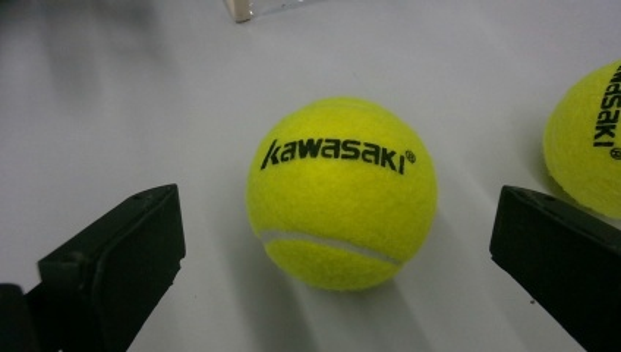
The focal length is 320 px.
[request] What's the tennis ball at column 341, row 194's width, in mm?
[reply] About 60 mm
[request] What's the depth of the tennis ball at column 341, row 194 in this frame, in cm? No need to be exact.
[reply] About 8 cm
